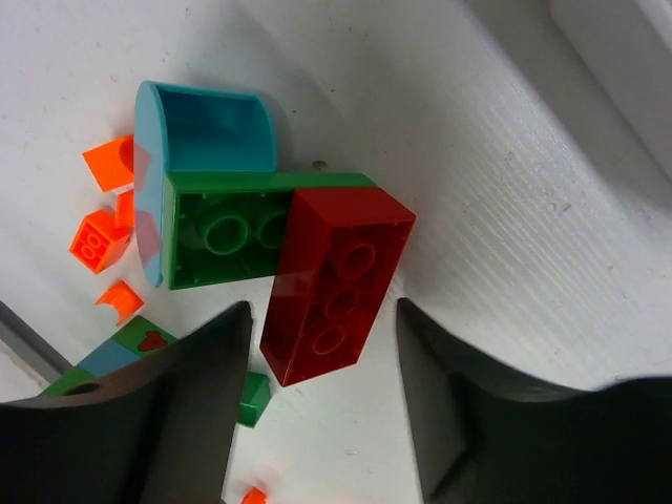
How far across, left or right, is the dark green brick located at (x=226, y=242) from the jaws? I need it in mm. Roughly is fine. Answer: Maybe 26 millimeters to the left.
How far are you from the red brick located at (x=336, y=284)? Measure from the fingertips. I need it in mm. Roughly is fine. Answer: 32 millimeters from the fingertips.
Find the depth of the dark green brick located at (x=226, y=242). I need it in mm. Roughly is fine. Answer: 117 millimeters.
